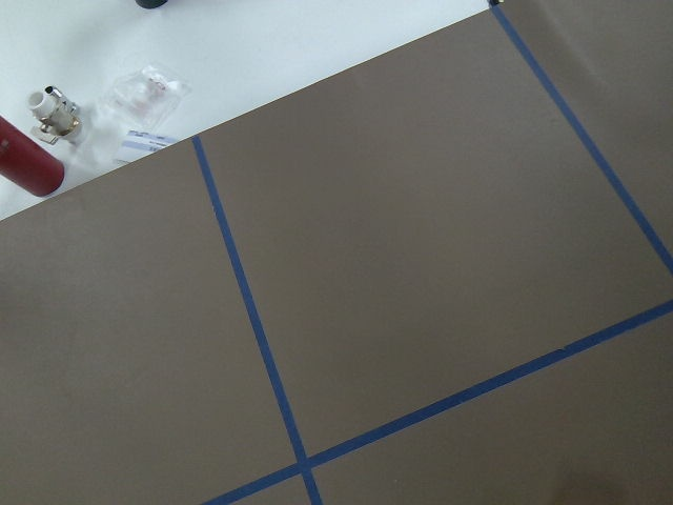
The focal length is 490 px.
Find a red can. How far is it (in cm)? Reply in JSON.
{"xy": [26, 163], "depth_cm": 62.8}
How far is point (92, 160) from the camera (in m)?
0.684
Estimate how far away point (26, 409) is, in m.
0.525
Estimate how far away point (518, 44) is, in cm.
57.8
